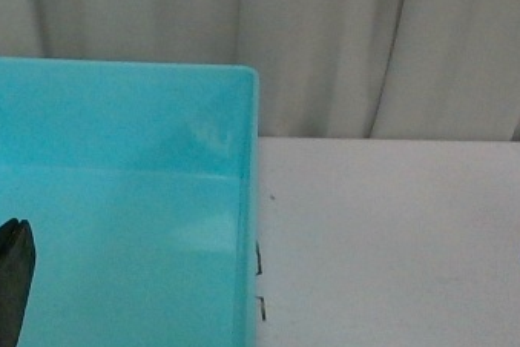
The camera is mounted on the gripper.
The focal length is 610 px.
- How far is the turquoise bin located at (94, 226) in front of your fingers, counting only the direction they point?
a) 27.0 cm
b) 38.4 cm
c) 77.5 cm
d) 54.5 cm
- a)
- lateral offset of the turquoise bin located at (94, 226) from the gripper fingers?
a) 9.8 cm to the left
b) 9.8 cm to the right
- a)
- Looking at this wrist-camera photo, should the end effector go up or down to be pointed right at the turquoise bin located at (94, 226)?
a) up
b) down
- b)
